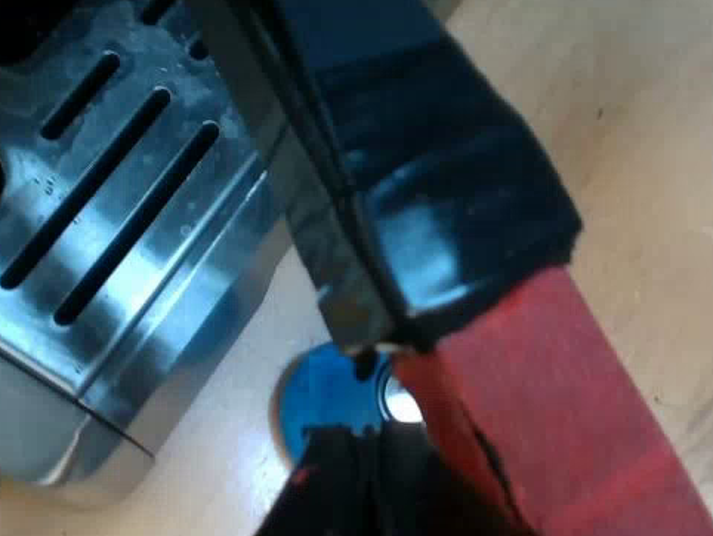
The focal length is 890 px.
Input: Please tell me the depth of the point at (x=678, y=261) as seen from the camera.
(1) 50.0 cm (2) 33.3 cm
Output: (2) 33.3 cm
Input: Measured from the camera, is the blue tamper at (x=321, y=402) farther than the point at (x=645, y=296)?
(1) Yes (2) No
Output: (2) No
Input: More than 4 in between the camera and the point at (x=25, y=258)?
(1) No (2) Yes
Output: (2) Yes
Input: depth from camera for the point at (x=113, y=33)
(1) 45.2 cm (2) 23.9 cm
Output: (2) 23.9 cm
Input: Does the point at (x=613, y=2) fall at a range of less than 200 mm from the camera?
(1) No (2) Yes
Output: (1) No
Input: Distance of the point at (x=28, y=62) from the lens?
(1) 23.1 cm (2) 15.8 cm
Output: (1) 23.1 cm
